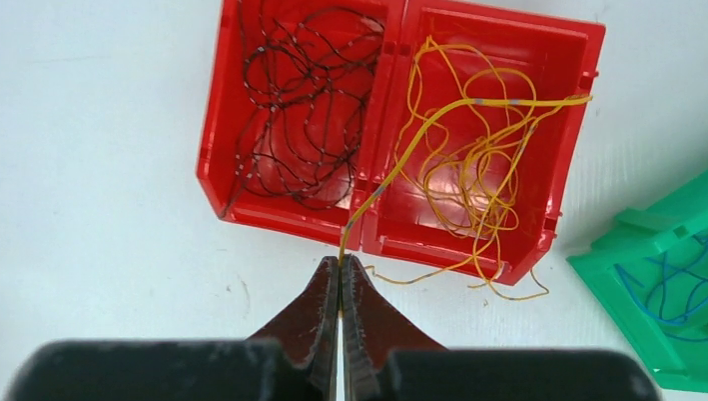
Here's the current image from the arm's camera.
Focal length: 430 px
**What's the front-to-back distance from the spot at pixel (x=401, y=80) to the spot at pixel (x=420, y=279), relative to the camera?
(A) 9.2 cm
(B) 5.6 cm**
A

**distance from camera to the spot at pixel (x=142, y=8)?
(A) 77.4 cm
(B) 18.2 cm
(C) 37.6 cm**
C

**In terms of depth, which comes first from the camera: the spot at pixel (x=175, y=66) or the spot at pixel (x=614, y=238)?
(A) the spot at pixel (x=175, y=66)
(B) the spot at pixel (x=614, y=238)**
B

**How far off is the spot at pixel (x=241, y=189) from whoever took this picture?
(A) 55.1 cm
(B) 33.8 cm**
B

